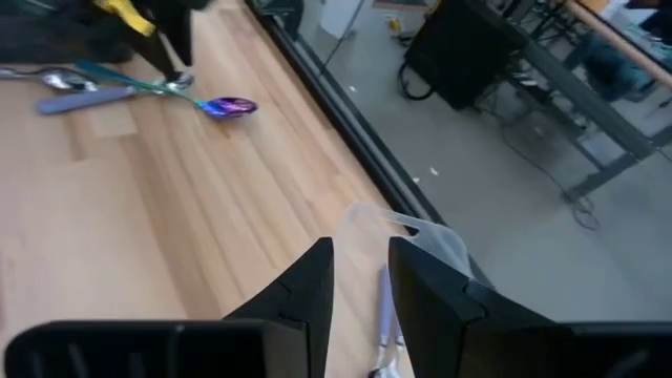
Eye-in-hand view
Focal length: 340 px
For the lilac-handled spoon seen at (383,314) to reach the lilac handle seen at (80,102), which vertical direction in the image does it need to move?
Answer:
Up.
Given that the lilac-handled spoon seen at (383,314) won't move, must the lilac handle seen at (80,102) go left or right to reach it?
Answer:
Right.
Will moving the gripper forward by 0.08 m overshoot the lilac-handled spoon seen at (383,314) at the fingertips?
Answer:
No.
